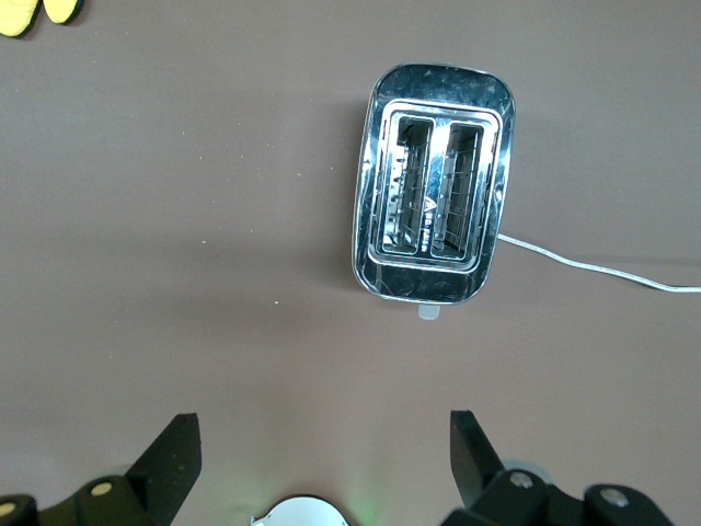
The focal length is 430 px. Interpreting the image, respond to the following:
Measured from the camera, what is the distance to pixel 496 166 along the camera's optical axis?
1.424ft

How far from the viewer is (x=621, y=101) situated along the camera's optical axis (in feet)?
1.94

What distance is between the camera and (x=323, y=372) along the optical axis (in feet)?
2.20

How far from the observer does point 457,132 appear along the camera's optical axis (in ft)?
1.49

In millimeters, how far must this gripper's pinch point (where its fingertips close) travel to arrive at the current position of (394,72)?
364

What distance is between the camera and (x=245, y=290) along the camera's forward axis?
64.9 cm

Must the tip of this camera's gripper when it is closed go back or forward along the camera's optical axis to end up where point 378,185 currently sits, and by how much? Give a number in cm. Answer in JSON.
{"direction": "forward", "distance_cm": 27.7}

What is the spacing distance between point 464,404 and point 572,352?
0.19 metres

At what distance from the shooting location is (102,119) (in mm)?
606

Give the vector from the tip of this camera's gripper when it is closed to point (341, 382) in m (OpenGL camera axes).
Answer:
(-0.008, -0.128, -0.511)

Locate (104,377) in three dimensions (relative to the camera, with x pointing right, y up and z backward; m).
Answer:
(-0.402, -0.182, -0.679)

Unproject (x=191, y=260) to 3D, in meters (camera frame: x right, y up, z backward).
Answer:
(-0.246, 0.007, -0.641)

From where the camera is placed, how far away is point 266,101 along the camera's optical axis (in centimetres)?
59.9

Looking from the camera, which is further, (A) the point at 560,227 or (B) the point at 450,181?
(A) the point at 560,227

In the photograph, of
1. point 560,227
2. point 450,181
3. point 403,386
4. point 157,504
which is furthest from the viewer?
point 403,386

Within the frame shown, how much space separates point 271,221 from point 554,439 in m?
0.57

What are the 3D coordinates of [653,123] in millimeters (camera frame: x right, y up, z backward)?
(426, 201, -595)

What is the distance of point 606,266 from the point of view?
0.63 metres

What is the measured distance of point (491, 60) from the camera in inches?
22.98

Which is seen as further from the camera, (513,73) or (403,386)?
(403,386)

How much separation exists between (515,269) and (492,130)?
0.27m

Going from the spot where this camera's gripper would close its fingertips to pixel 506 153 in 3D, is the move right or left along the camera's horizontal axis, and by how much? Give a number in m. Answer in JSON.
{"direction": "right", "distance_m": 0.168}

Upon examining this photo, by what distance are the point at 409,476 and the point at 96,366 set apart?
0.54 metres

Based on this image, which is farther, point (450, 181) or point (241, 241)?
point (241, 241)

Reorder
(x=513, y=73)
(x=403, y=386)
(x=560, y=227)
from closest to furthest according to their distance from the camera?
1. (x=513, y=73)
2. (x=560, y=227)
3. (x=403, y=386)

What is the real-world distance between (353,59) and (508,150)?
0.28 metres

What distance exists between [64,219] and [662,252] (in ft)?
2.95
